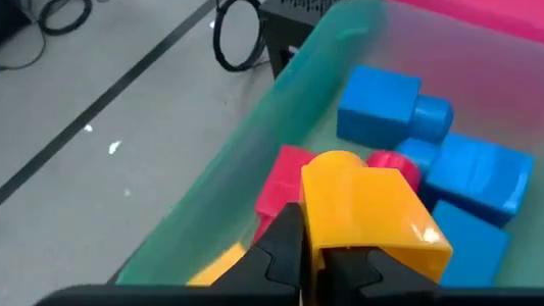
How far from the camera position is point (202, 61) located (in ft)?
4.60

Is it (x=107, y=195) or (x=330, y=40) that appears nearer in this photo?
(x=330, y=40)

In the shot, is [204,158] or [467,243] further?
[204,158]

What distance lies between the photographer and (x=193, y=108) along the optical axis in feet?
4.24

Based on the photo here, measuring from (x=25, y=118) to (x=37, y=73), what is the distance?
0.822 ft

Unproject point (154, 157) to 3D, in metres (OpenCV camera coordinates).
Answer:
(-0.432, 0.018, 1.216)

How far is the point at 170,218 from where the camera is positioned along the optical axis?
0.14 metres

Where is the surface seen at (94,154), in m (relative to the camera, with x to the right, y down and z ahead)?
(-0.681, 0.007, 1.264)

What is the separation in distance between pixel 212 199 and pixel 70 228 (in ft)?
3.96

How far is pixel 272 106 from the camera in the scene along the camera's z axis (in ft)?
0.53

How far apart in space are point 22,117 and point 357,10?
5.490 feet

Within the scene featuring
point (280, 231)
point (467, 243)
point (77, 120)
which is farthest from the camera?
point (77, 120)

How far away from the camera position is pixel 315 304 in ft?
0.29

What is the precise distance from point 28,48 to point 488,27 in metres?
2.01

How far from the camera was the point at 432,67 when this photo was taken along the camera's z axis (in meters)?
0.18

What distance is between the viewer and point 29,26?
5.604 ft

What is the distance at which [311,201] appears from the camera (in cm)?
9.2
